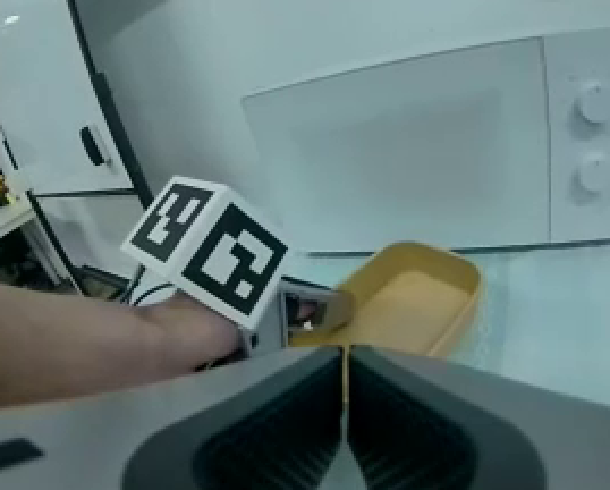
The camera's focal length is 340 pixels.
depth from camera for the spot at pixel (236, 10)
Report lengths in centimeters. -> 76.1cm
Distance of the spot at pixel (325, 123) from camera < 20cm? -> no
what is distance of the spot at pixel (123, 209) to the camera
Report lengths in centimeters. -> 167.0cm
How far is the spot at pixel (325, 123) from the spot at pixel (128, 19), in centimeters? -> 105.9cm
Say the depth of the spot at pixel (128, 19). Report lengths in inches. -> 38.1in
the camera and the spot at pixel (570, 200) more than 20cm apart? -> yes
